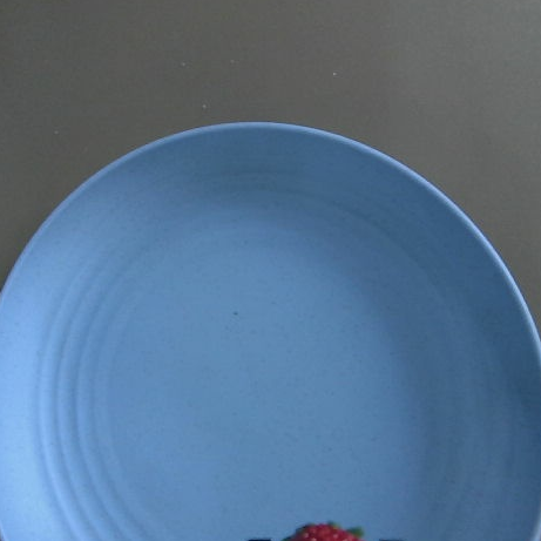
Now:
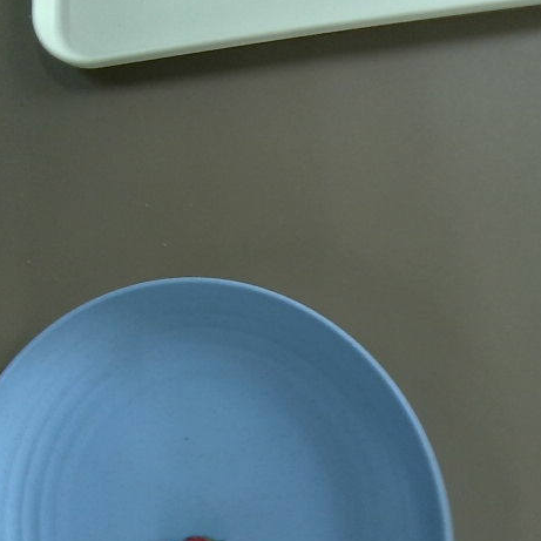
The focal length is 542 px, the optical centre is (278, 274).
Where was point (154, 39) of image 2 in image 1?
out of view
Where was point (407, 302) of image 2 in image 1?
[483, 153]
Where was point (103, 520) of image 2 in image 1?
[145, 405]
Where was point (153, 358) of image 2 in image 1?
[195, 227]
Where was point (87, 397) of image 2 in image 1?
[124, 272]
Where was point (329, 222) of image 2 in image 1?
[390, 69]
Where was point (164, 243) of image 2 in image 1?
[204, 105]
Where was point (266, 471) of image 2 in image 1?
[324, 346]
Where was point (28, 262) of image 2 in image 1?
[55, 134]
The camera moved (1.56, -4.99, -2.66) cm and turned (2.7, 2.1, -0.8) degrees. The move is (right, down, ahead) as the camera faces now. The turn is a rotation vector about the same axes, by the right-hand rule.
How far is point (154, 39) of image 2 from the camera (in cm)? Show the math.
In image 1: out of view, so can't triangulate
Depth by eye ≈ 28.8 cm
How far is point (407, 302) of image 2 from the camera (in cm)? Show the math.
In image 1: (483, 153)
Lens distortion: small
Without the rotation = (483, 153) rotated by (-2.7, -2.1, 0.8) degrees = (460, 184)
Disparity in y = 184 - 302 = -118 px
Pixels from centre = 184 - 274 = -90 px
Depth = (focal length × move down - pixels from centre × move ahead) / disparity = (542 × (-4.99) - (-90) × (-2.66)) / (-118) = (-2704.58 - 239.4) / (-118) = -2943.98 / (-118) = 24.9 cm
